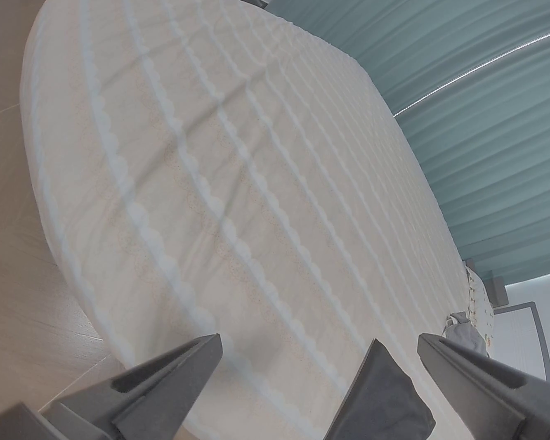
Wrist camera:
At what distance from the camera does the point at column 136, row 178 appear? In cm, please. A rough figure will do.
Roughly 20 centimetres
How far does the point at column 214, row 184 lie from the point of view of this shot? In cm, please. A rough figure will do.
Roughly 25 centimetres
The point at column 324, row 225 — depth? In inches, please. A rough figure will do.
Roughly 13 inches
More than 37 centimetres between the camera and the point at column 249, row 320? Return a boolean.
False
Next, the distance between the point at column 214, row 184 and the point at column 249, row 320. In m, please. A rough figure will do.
Roughly 0.15 metres
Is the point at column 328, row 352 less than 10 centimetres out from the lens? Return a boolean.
False
